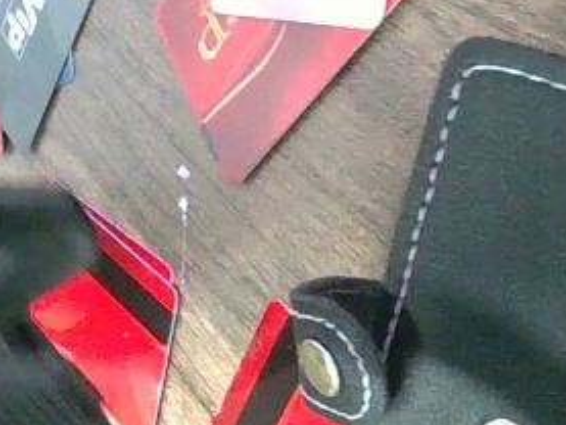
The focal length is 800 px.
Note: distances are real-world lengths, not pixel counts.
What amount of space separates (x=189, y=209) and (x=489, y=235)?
0.11m

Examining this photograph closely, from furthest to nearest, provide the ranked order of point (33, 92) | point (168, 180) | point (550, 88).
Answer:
1. point (33, 92)
2. point (168, 180)
3. point (550, 88)

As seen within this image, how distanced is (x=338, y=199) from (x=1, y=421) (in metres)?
0.08

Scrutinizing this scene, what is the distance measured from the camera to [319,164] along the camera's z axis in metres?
0.17

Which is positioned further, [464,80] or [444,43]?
[444,43]

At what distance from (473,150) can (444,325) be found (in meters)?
0.03

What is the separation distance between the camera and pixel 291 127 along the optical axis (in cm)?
17.2

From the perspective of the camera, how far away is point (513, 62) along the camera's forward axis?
0.10m

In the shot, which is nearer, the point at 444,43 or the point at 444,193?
the point at 444,193

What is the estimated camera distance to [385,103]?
152 millimetres

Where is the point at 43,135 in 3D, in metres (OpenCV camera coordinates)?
(-0.081, -0.026, 0.267)

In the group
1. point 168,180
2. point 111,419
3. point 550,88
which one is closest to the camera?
point 550,88

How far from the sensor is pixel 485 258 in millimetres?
110

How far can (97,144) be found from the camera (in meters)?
0.24

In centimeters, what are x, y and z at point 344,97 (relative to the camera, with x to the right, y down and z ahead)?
(1.2, -2.3, 16.0)

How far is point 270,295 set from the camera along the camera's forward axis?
181mm

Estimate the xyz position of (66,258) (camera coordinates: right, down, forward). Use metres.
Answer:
(-0.038, 0.008, 0.139)

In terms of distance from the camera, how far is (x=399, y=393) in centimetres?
12.2

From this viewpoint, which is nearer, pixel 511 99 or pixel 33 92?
pixel 511 99

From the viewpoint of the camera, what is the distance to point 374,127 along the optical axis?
0.15m

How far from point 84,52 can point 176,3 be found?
0.178ft

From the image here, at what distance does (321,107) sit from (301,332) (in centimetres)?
5.9

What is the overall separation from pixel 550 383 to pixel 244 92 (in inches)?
3.99
